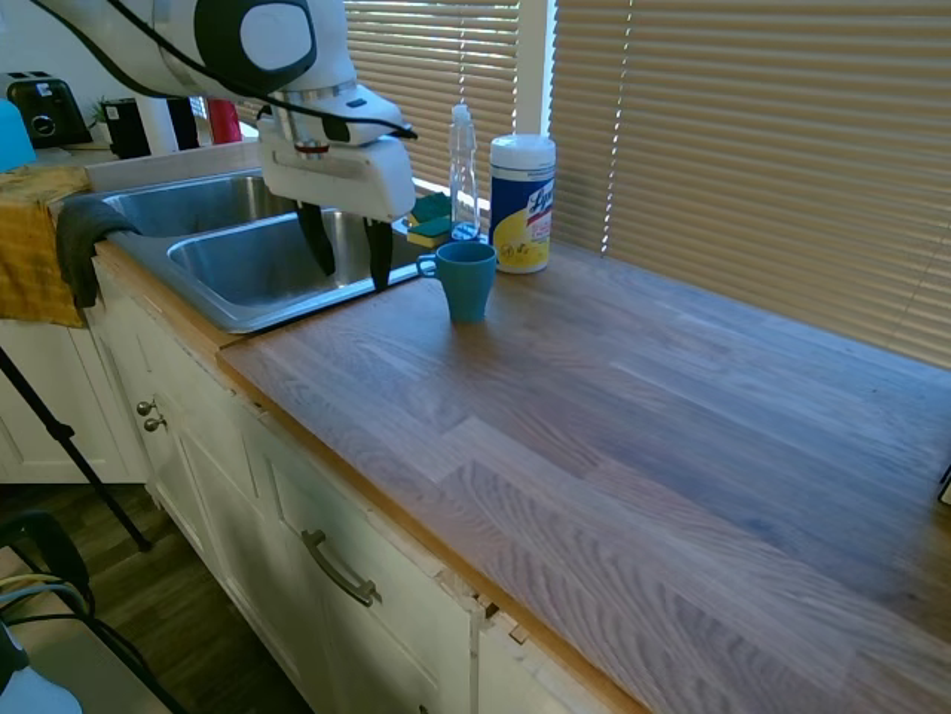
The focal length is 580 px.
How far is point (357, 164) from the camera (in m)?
0.562
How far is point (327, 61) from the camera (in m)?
0.526
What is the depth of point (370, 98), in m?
0.566
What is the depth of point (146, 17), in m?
0.447
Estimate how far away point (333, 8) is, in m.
0.510
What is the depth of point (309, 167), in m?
0.609
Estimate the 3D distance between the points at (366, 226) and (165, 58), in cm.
22.4
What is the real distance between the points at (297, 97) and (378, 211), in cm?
12.3
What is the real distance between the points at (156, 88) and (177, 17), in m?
0.088
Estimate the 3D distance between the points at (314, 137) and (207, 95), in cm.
9.7
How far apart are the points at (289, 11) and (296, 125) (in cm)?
10.8
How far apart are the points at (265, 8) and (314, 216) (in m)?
0.248
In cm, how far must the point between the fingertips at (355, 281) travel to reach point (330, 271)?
4.1
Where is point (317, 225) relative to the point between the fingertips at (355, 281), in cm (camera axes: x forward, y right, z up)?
-2.1, -4.0, 6.2
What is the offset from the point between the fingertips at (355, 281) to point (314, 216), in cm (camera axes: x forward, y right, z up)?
-2.8, -4.2, 7.1
